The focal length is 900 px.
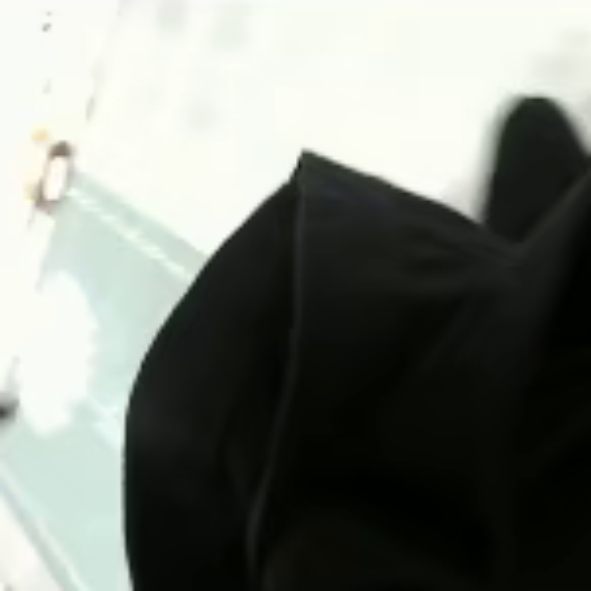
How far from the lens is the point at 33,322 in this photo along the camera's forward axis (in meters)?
0.785

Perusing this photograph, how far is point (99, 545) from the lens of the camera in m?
0.629

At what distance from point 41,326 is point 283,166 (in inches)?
13.36

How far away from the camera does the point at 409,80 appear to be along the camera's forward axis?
0.457 meters

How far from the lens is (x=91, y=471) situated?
658 mm

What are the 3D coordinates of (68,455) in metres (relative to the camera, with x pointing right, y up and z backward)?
(-0.178, -0.126, -0.692)

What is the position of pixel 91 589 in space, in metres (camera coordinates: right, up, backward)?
(-0.147, -0.211, -0.628)

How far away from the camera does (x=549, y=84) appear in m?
0.389

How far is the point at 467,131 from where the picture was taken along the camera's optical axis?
419mm

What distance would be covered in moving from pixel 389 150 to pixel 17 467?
1.550 feet

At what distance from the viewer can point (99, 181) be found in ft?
2.378

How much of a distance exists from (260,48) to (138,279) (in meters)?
0.186

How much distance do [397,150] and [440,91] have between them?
0.113 ft

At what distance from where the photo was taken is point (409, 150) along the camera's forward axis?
44.7 cm

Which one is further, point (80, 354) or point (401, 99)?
point (80, 354)

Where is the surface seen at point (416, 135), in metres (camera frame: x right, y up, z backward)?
(0.059, 0.077, -0.445)

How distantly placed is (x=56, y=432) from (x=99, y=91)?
280mm

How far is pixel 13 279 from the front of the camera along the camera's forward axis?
0.831 meters

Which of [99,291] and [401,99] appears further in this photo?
[99,291]

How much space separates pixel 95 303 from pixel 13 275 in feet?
0.562

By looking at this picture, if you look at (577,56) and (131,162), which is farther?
(131,162)
